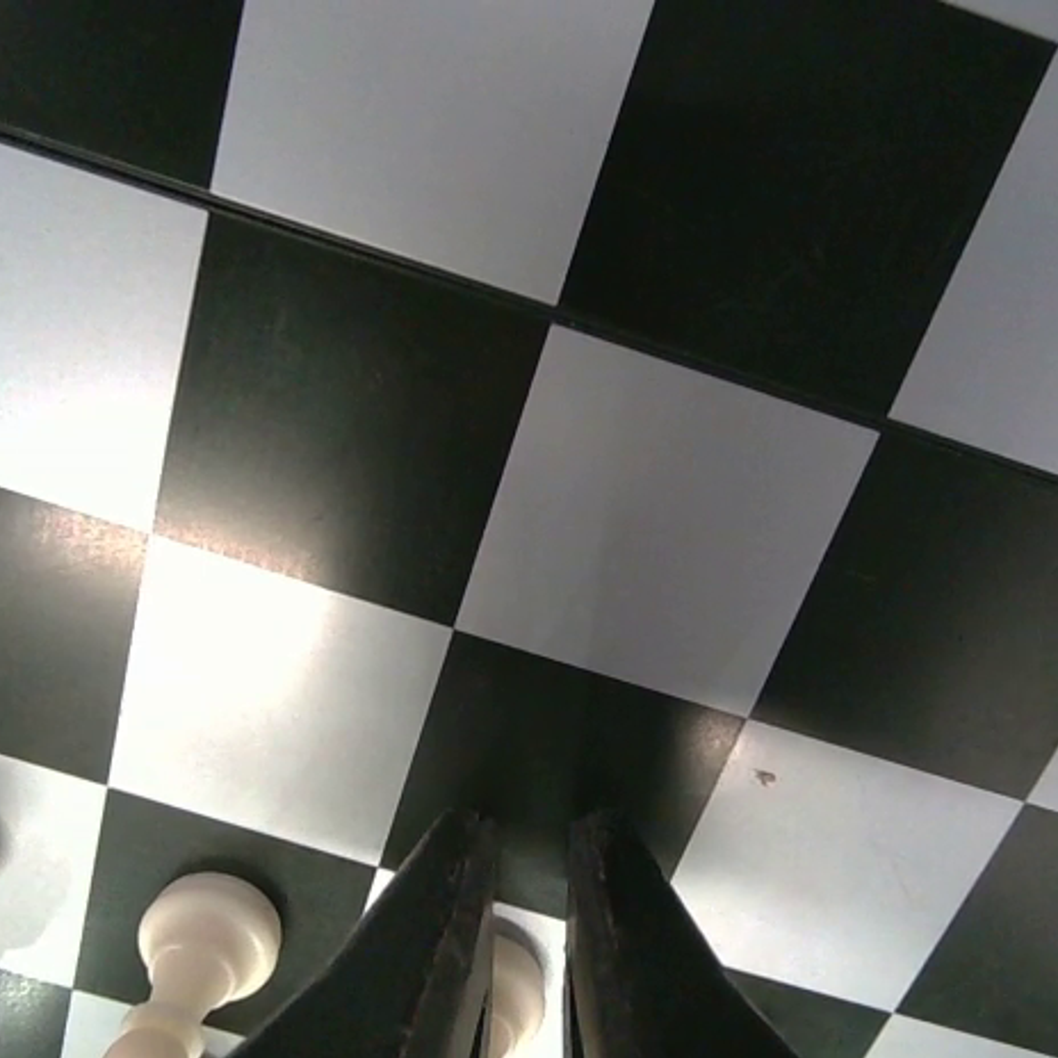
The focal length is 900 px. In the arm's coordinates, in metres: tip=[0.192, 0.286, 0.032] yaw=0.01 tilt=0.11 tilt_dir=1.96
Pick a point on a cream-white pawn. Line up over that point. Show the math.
Cream-white pawn: at (213, 929)
Going straight down, the gripper lands at: (541, 842)
Gap right in the picture ≈ -0.036 m
Gap up in the picture ≈ -0.009 m
Picture right, in the arm's axes = (cos(yaw), sin(yaw)) = (cos(0.01), sin(0.01)) = (1.000, 0.010)
Picture up, in the arm's axes = (-sin(yaw), cos(yaw)) = (-0.010, 1.000)
Move = gap right × picture right + gap up × picture up = -0.036 × (1.000, 0.010) + (-0.009) × (-0.010, 1.000) = (-0.036, -0.009) m
Goal = tip + move = (0.192, 0.286) + (-0.036, -0.009) = (0.156, 0.277) m
Distance to move = √((-0.036)² + (-0.009)²) = 0.037 m
Lined up before moving (within 0.02 m)? 0.037 ≥ 0.02, so no
